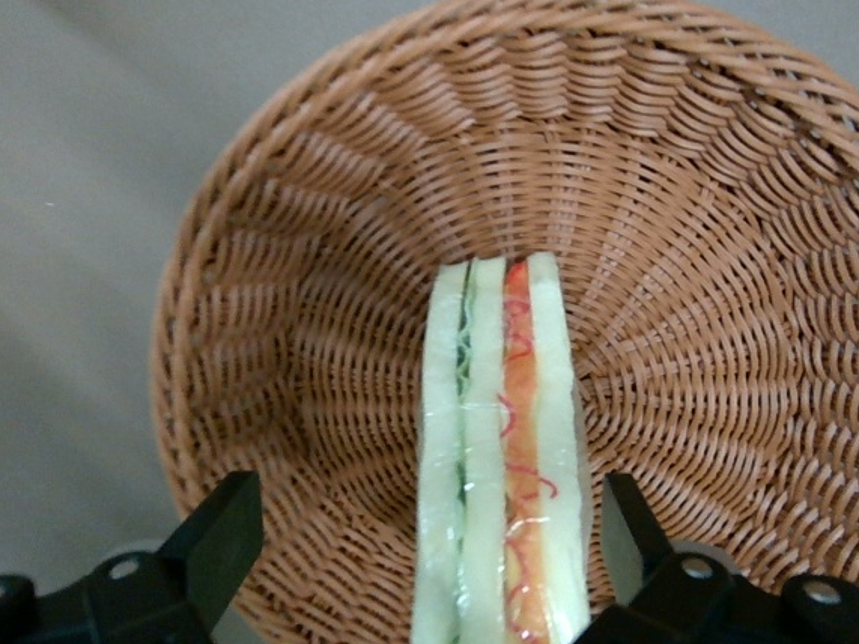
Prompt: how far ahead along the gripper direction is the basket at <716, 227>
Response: About 7.7 cm.

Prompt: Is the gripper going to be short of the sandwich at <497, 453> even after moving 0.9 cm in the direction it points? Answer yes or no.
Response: Yes.

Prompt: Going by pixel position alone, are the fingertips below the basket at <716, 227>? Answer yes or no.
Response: Yes.

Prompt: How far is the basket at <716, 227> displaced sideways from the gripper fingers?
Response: 10.6 cm right.

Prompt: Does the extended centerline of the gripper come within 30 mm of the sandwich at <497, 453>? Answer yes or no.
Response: Yes.

